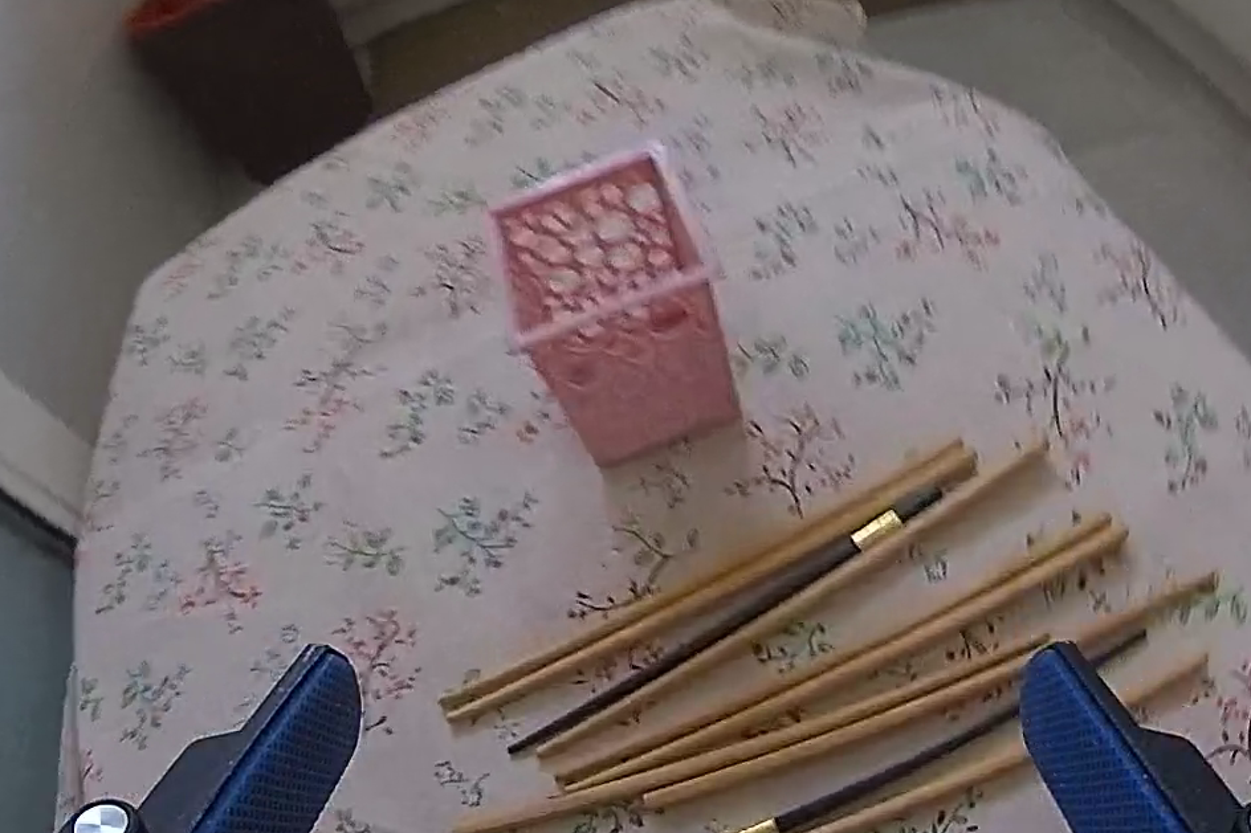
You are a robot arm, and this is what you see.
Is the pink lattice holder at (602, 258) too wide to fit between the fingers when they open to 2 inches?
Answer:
yes
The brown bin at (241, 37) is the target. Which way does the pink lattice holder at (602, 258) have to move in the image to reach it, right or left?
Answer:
left
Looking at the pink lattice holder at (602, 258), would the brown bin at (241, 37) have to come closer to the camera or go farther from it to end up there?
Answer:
closer
